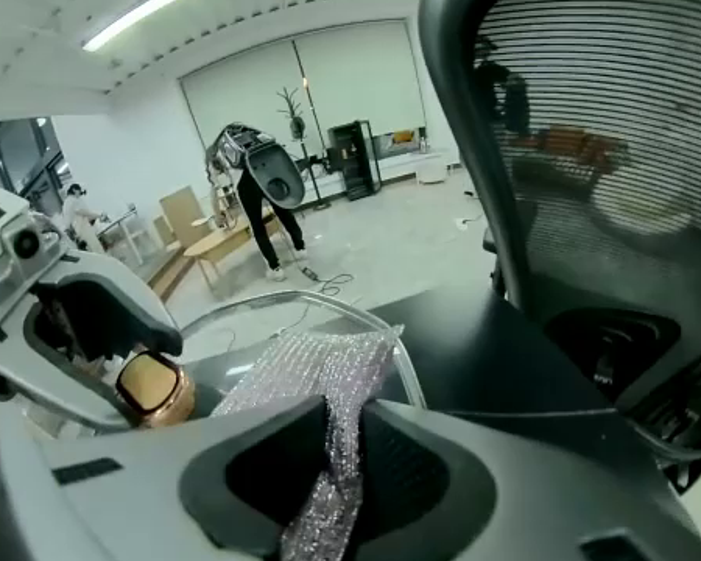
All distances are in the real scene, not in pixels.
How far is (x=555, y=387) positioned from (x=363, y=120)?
3.59m

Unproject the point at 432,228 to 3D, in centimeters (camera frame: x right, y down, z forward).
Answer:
(74.0, -47.4, 203.8)

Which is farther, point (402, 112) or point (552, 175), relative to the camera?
point (402, 112)

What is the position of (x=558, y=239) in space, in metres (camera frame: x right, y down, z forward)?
(0.164, -0.033, 0.149)

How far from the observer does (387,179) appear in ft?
11.55

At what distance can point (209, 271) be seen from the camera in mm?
2406

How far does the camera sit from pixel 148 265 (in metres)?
2.78

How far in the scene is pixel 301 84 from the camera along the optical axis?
282.1 centimetres

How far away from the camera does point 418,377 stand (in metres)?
0.15

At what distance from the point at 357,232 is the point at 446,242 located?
0.89m

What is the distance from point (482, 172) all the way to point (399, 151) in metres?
3.94

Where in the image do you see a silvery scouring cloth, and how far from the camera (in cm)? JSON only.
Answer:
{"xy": [312, 365], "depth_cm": 12.5}

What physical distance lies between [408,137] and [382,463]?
4188 mm

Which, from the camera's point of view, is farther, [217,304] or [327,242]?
[327,242]

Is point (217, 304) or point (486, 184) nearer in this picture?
point (486, 184)

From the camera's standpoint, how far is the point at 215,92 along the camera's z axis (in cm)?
262.1

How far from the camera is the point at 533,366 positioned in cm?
13.2

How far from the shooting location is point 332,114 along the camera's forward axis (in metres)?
3.10
